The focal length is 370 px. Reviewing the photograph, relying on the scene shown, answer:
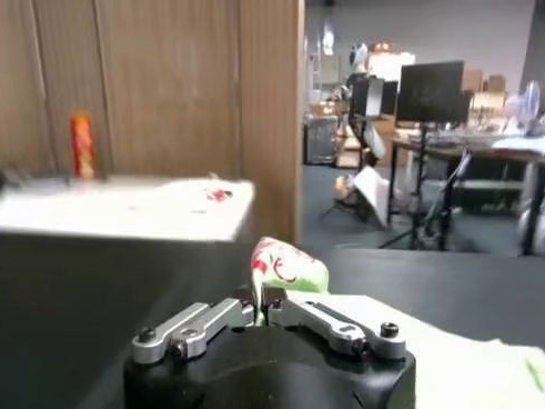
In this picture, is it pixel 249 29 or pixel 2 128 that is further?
pixel 2 128

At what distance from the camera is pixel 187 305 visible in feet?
1.375

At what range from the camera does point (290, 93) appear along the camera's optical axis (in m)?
0.974

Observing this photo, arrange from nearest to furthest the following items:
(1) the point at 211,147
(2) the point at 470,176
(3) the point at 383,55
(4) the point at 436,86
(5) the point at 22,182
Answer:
(5) the point at 22,182
(1) the point at 211,147
(4) the point at 436,86
(2) the point at 470,176
(3) the point at 383,55

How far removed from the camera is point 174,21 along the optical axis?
4.068 ft

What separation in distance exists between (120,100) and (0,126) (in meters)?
0.633

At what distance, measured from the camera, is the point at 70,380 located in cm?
29.4

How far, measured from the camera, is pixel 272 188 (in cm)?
114.7

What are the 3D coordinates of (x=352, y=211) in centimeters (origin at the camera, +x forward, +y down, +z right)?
(368.2, 7.1, 77.8)

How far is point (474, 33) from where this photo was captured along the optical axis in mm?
6506

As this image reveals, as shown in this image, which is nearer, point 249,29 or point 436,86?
point 249,29

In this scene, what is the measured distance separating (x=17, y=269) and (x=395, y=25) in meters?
7.439

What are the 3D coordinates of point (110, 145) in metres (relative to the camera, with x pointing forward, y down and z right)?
(1.322, -0.223, -0.609)

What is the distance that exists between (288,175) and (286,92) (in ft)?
0.739

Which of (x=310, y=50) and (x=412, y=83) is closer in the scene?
(x=412, y=83)

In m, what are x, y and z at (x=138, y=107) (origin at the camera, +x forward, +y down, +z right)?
(1.303, -0.356, -0.494)

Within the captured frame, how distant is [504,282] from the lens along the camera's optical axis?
496 mm

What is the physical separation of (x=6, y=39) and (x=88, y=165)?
0.780 m

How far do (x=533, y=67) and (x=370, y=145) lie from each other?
480.8 centimetres

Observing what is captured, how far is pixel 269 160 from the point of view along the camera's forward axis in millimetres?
1173

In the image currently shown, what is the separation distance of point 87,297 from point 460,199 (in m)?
4.043

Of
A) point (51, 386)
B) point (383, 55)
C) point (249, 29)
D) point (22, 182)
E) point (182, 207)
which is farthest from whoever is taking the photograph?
point (383, 55)

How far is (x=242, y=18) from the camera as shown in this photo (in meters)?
1.270
